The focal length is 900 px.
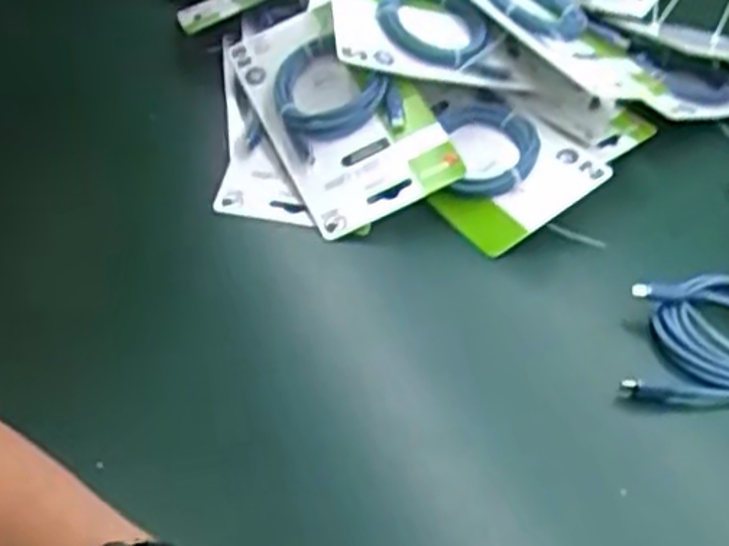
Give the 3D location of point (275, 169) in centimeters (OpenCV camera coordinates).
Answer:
(-5.8, -6.8, 59.1)

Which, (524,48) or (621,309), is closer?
(621,309)

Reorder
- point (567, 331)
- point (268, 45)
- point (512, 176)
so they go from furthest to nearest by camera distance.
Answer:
point (268, 45)
point (512, 176)
point (567, 331)

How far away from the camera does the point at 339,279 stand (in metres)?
0.534

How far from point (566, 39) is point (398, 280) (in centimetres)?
22.2

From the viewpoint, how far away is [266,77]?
61.9 centimetres

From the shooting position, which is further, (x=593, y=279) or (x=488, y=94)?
(x=488, y=94)

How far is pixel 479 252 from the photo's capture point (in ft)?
1.802

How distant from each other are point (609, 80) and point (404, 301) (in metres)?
0.201

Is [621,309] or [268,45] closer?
[621,309]

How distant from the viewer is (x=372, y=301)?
0.514m

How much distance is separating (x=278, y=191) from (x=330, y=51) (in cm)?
11.1

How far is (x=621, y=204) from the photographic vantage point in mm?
576

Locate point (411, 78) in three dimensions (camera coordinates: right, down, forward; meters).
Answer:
(0.031, -0.127, 0.589)

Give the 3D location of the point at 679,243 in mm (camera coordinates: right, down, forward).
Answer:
(200, -19, 578)

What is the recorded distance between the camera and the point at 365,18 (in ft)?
1.989

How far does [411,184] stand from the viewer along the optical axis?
1.843 ft

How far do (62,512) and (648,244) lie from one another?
0.401 metres

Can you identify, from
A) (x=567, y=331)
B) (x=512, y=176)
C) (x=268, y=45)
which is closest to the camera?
(x=567, y=331)

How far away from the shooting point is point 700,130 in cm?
66.7

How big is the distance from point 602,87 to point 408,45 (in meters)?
0.127

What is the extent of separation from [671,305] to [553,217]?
9.5 cm

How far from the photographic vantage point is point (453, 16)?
0.647 meters
